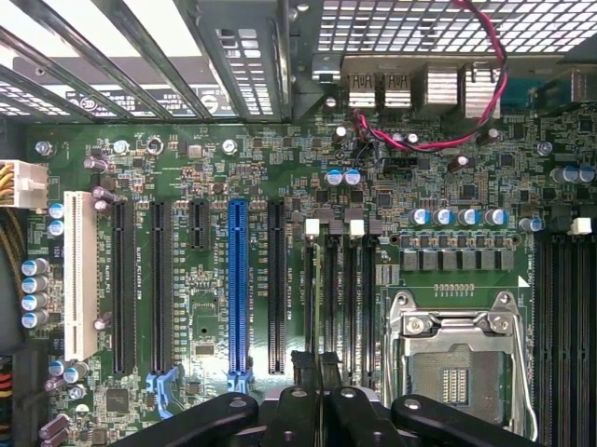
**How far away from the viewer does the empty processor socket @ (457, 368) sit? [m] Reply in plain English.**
The estimated depth of the empty processor socket @ (457, 368) from the camera is 0.196 m.

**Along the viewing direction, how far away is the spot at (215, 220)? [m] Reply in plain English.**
The distance between the camera and the spot at (215, 220) comes out to 0.197 m.

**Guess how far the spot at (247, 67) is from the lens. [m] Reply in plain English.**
Looking through the camera, the spot at (247, 67) is about 0.129 m away.

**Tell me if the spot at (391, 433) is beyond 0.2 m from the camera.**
no

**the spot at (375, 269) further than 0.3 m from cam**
no

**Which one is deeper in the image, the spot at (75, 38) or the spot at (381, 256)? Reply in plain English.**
In this photo, of the spot at (381, 256) and the spot at (75, 38), the more distant one is the spot at (381, 256).

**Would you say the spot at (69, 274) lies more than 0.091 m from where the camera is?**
yes

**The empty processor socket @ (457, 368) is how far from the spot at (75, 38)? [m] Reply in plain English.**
As the crow flies, the spot at (75, 38) to the empty processor socket @ (457, 368) is 0.220 m.

